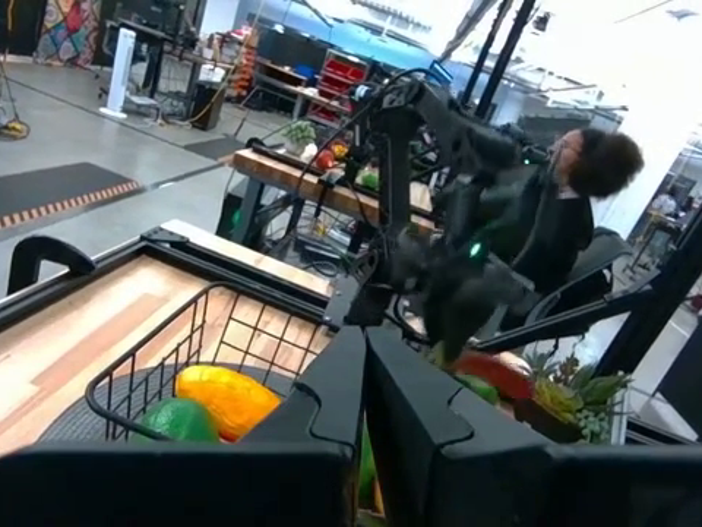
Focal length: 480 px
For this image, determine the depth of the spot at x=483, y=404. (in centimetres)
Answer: Roughly 6.9 cm from the viewpoint.
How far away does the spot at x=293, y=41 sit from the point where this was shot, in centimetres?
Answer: Maybe 502.4 cm.
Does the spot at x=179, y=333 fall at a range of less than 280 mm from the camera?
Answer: no
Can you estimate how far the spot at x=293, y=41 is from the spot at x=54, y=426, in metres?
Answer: Looks like 5.280 m.
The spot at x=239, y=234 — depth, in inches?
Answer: Approximately 82.5 in.
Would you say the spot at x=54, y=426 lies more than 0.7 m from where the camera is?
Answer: no
